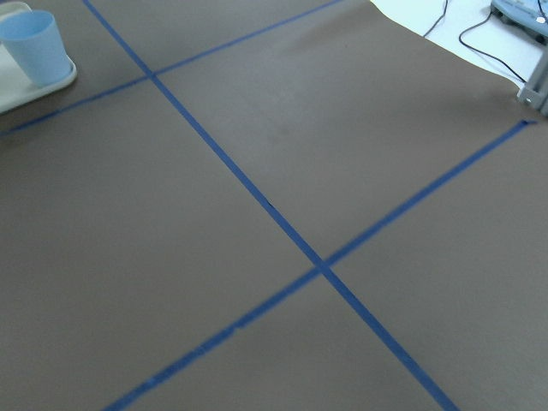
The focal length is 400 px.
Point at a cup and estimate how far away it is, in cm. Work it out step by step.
Position in the image: (29, 33)
Endpoints: (11, 57), (60, 38)
Size in pixels = sqrt((60 - 11)^2 + (57 - 38)^2) = 53 px
Physical size: about 6.8 cm
Depth = focal length * physical size / size in pixels = 400 * 6.8 / 53 = 51.3 cm
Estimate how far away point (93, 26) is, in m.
0.689
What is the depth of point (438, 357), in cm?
33.7
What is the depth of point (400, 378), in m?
0.328
